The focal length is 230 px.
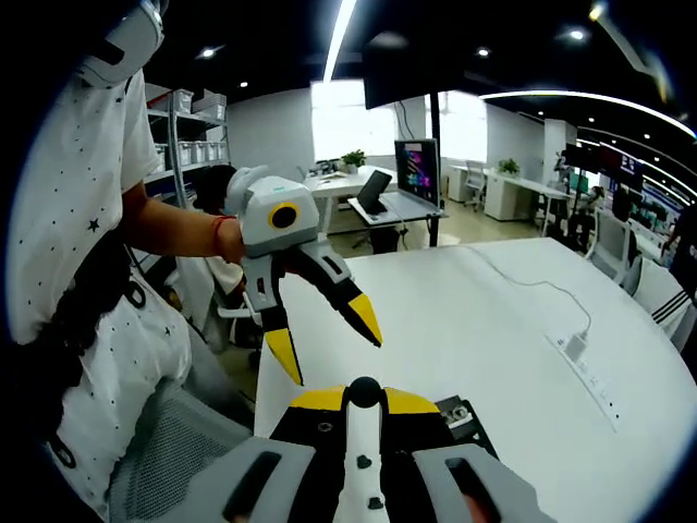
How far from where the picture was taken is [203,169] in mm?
1753

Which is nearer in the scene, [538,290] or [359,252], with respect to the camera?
[538,290]

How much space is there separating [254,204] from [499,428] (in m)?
0.405

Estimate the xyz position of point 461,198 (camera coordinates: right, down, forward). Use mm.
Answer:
(1936, -1489, 3896)

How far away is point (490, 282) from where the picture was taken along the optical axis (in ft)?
1.781

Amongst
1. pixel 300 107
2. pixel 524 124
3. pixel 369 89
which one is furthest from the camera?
pixel 524 124

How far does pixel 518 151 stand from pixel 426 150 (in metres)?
5.549

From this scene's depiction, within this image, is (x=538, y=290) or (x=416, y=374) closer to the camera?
(x=416, y=374)

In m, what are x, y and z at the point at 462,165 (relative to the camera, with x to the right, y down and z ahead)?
(2.154, -2.342, 4.065)

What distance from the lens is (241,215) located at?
188 mm

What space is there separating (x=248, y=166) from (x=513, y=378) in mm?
4530

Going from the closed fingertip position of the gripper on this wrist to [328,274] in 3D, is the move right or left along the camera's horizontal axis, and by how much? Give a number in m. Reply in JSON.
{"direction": "left", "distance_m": 0.032}

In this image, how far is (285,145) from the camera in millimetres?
3498

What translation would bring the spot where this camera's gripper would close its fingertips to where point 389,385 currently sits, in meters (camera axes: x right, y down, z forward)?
(0.043, 0.104, 0.202)

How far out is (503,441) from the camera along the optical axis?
0.214 meters

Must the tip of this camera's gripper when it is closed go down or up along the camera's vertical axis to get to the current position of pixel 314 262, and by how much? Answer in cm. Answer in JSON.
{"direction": "up", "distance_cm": 7.7}

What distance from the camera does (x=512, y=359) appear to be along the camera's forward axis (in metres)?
0.336

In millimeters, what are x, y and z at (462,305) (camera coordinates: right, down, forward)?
(230, 62, 476)

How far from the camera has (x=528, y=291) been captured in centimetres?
49.6

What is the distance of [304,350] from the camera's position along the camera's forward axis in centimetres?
39.6

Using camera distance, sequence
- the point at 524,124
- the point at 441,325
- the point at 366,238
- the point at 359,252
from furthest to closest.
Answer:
the point at 524,124 > the point at 366,238 > the point at 359,252 > the point at 441,325

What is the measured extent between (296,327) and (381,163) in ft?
13.888

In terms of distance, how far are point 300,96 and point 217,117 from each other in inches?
76.80

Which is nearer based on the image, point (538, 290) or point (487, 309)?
point (487, 309)

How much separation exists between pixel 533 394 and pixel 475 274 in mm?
380

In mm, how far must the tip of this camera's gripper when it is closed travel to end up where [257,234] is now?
150

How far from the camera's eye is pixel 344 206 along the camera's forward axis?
11.766 feet
